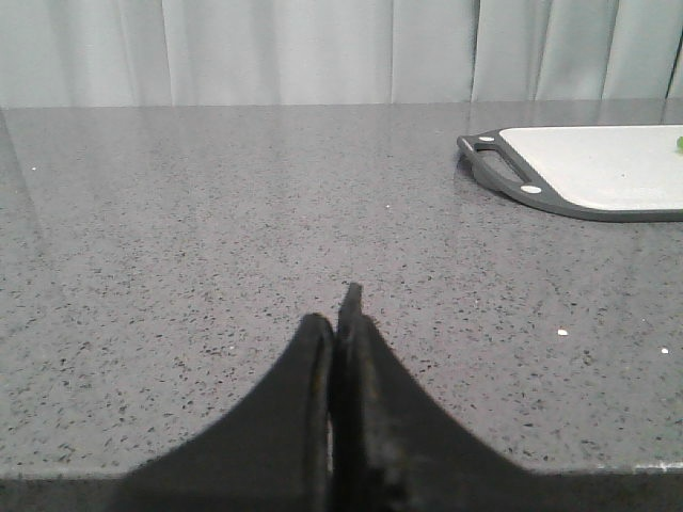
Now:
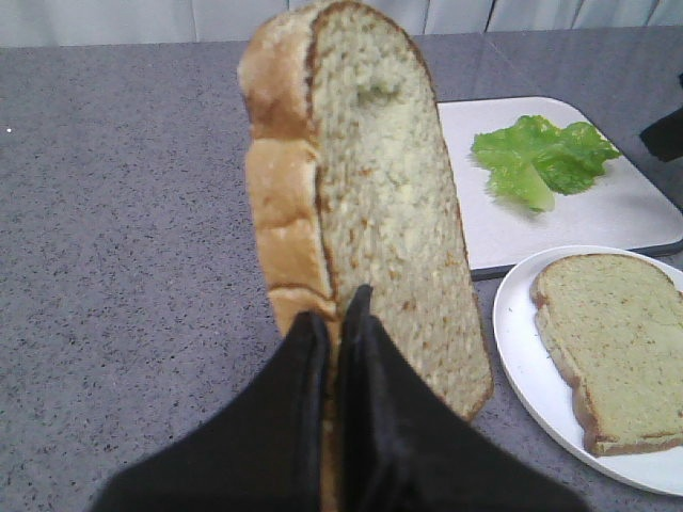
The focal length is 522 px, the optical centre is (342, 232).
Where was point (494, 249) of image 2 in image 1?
out of view
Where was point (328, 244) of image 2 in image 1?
out of view
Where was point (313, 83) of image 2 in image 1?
out of view
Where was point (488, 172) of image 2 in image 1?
out of view
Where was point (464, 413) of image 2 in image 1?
out of view
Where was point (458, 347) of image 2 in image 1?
out of view
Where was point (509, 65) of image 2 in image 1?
out of view
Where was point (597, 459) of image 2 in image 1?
out of view
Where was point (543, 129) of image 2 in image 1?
out of view
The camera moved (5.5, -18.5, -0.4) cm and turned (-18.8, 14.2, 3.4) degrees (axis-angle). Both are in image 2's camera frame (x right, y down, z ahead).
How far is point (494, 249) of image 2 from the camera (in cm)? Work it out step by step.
Same point in image 1: out of view, so can't triangulate
Estimated depth ~ 41.9 cm
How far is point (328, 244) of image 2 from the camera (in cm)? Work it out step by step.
Same point in image 1: out of view, so can't triangulate
Estimated depth ~ 12.0 cm
